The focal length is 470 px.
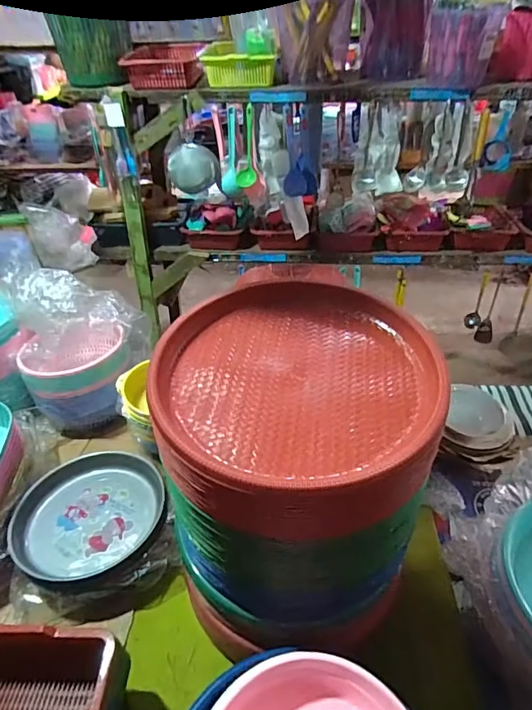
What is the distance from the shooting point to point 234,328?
28.65 inches

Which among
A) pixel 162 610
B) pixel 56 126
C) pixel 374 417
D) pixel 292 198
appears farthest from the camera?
pixel 56 126

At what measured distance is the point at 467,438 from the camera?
106.6 centimetres

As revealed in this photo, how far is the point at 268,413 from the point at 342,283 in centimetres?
63.2

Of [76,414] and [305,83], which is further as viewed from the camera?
[305,83]

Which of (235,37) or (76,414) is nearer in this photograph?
(76,414)

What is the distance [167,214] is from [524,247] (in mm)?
1284

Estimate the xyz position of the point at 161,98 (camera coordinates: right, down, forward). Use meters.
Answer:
(-0.317, -0.779, 1.417)

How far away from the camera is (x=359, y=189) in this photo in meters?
1.523

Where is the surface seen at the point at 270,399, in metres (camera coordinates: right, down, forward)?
(0.006, 0.059, 0.619)

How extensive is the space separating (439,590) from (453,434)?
34.8 centimetres

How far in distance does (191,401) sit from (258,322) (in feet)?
0.612

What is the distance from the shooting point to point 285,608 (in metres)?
0.689

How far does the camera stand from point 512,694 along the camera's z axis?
69.2cm

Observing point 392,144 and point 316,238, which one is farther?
point 316,238

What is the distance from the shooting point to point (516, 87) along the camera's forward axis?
133.1 cm

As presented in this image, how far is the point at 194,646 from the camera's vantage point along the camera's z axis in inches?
31.75

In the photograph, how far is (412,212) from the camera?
173.1 cm

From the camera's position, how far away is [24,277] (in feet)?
3.521

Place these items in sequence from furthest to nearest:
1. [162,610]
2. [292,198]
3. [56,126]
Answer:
1. [56,126]
2. [292,198]
3. [162,610]

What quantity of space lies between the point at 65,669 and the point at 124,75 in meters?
1.564

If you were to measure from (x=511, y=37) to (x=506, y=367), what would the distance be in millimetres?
1363

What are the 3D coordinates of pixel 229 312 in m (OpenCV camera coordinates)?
(-0.058, -0.069, 0.750)
